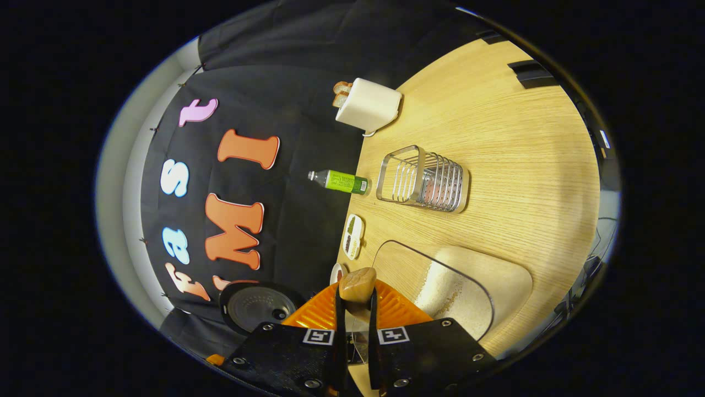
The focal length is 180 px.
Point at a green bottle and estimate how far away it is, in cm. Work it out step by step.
Location: (339, 181)
Endpoints: (307, 174), (367, 187)
Size in the image = sqrt((367 - 307)^2 + (187 - 174)^2) = 61 px
Actual size ≈ 19.1 cm
Distance = focal length * actual size / size in the image = 180 * 19.1 / 61 = 56.4 cm
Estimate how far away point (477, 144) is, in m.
0.20
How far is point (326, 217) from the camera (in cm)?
79.8
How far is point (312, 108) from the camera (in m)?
0.70
